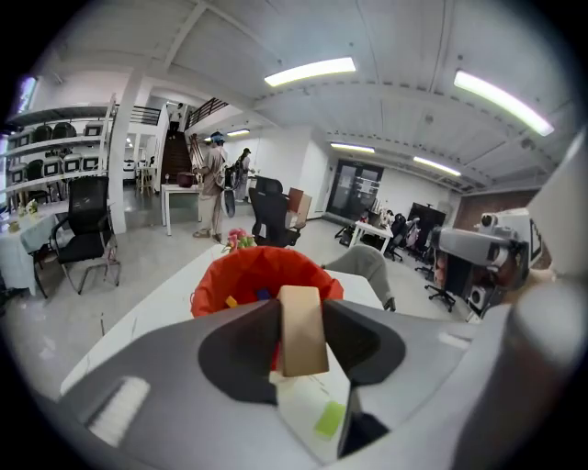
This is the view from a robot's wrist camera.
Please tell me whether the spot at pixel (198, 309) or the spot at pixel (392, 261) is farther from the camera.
The spot at pixel (392, 261) lies farther out.
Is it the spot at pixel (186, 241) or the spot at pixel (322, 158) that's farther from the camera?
The spot at pixel (322, 158) is further.
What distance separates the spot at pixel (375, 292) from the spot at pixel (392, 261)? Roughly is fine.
Straight line: 287 cm.
